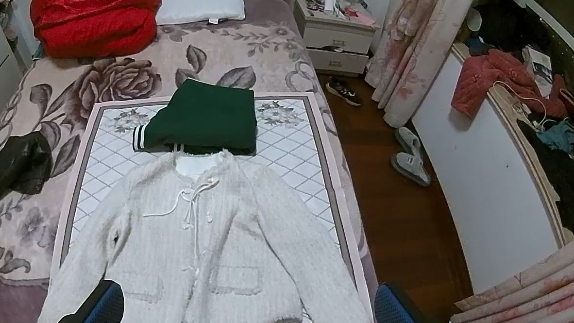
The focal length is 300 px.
> The dark green garment at column 204, row 117 — how wide is it in reality? No need to be exact.
13 inches.
> Please identify which of the red garment at column 96, row 10 and the white fuzzy jacket at column 226, row 251 is nearest the camera.
The white fuzzy jacket.
